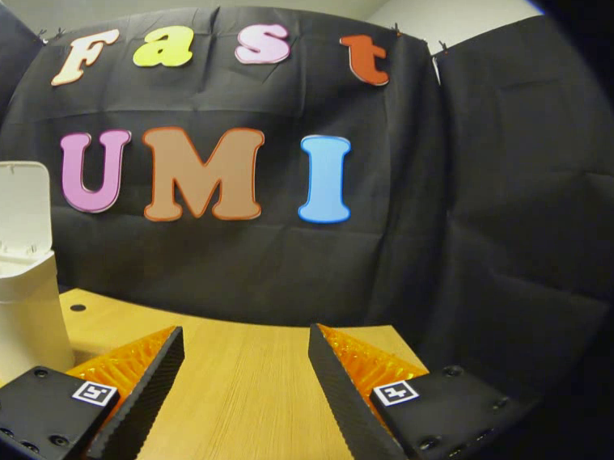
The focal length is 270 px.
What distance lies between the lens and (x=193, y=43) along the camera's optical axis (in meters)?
0.682

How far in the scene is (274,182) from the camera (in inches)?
29.08

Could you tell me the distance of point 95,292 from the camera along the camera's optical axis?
685 millimetres

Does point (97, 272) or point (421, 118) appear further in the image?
point (421, 118)

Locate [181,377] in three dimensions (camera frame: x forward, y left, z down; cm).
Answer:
(39.2, 21.7, 32.2)

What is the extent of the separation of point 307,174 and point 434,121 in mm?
521

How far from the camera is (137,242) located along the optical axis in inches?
27.34

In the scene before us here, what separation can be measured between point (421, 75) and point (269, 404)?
3.870ft

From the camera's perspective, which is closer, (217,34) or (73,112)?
(73,112)

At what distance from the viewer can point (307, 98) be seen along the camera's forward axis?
2.404ft

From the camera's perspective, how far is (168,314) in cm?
65.7

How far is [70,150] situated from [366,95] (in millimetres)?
1016

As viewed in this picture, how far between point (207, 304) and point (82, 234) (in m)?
0.510

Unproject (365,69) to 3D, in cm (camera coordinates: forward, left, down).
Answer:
(76.6, -24.5, -62.0)

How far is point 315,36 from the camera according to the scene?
0.727 metres

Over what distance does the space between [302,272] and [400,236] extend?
0.328 meters

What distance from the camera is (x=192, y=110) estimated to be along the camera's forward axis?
68.6 centimetres

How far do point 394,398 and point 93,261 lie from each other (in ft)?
3.122

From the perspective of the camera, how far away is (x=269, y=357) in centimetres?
52.7

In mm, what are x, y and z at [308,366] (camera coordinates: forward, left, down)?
(506, -21, 329)
